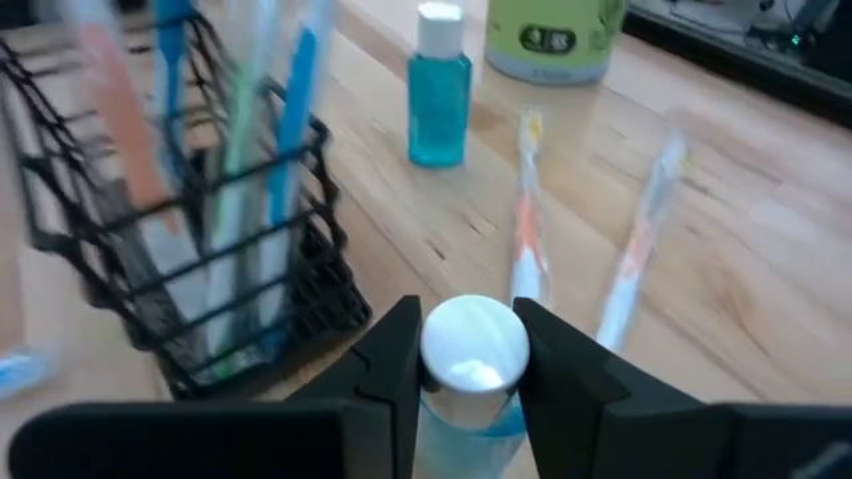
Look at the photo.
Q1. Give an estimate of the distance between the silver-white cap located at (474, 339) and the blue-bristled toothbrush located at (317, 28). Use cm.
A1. 8.7 cm

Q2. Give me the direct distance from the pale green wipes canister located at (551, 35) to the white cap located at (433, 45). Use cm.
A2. 14.2 cm

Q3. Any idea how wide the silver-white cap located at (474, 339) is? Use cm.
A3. 2.1 cm

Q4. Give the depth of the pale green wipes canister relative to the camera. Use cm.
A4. 31.5 cm

